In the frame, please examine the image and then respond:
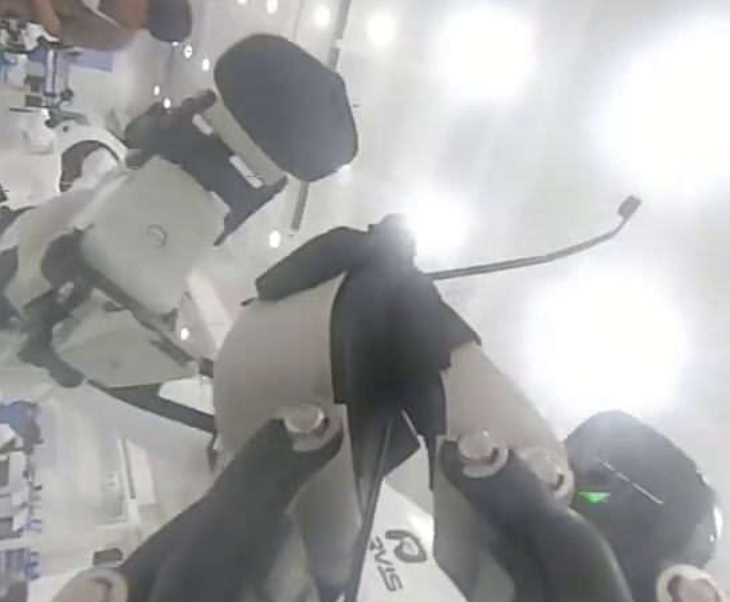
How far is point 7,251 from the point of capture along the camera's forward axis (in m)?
0.241

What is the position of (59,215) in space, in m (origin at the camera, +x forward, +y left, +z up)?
(0.237, 0.115, 0.033)

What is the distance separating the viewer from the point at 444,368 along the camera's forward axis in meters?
0.109

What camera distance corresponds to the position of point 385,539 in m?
0.446

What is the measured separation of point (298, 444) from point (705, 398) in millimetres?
3575

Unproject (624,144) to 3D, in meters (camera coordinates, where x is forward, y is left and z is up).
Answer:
(3.481, -1.584, 0.946)

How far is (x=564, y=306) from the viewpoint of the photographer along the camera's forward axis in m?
3.878

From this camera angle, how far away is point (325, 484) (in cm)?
9.2

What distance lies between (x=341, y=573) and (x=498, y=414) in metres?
0.037

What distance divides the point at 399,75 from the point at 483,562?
5.608 m

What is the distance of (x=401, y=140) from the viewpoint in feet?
17.179

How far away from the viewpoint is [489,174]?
4.411 meters

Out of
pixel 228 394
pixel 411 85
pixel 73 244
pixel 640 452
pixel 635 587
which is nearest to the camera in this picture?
pixel 635 587

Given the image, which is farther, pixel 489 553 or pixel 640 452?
pixel 640 452

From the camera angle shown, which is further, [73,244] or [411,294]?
[73,244]

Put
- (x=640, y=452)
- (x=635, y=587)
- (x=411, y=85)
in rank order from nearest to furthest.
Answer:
(x=635, y=587) → (x=640, y=452) → (x=411, y=85)

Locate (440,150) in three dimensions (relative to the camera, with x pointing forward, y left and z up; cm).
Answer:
(484.5, -65.1, 123.4)

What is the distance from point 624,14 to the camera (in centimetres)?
350.0

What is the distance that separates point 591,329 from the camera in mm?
3712

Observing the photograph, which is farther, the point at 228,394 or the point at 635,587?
the point at 228,394

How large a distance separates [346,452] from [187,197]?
5.64 inches

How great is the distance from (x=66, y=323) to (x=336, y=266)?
144 millimetres
